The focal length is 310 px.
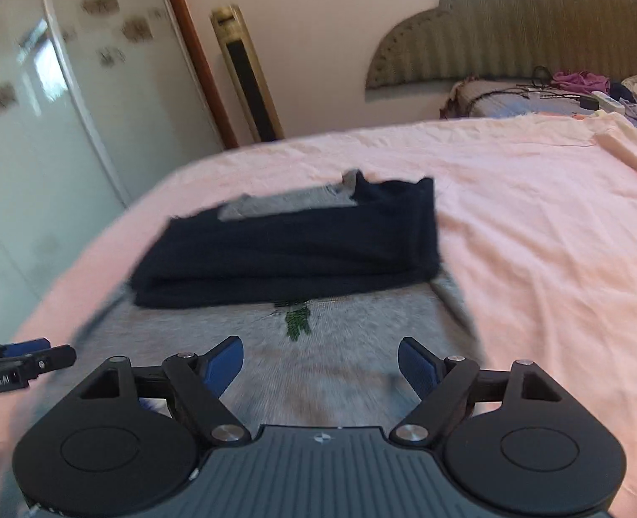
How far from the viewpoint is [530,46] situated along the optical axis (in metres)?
0.812

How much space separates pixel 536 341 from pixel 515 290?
0.046 meters

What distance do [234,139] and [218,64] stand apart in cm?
38.8

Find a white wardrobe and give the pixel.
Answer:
(52, 134)

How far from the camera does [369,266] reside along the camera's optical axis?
0.247 meters

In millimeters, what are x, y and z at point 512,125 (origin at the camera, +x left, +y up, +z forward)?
(-340, 239, 442)

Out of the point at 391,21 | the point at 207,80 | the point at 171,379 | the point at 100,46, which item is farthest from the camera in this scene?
the point at 207,80

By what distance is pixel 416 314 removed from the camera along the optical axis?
207 mm

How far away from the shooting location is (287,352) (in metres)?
0.213

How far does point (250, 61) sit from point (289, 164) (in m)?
0.782

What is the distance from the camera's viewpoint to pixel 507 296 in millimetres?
190

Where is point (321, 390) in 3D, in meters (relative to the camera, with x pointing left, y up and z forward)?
(-0.002, -0.081, 0.181)

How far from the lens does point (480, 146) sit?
39.6cm

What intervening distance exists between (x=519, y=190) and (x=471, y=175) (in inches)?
2.60

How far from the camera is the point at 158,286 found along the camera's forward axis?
308mm

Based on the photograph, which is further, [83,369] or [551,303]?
[83,369]

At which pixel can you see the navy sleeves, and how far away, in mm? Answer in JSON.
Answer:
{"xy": [292, 248], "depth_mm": 291}

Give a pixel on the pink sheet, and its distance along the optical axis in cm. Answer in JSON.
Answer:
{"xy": [535, 248], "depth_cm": 21.4}

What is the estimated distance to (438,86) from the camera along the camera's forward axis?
1069mm

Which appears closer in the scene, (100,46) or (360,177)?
(360,177)

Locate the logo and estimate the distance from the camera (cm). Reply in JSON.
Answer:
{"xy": [298, 321], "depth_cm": 23.4}
